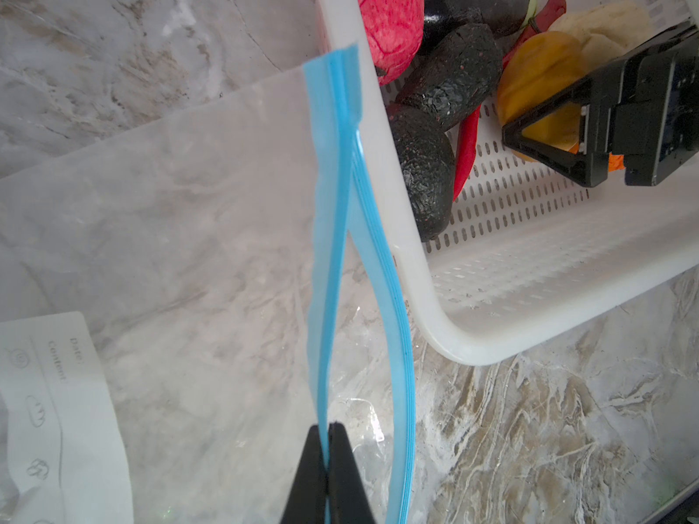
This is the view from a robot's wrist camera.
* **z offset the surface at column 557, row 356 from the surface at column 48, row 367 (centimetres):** 15.1
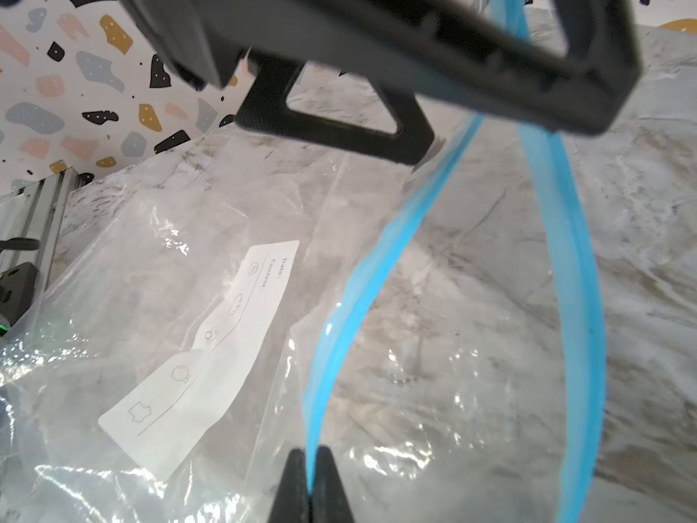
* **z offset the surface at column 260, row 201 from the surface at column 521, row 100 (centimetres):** 27.5
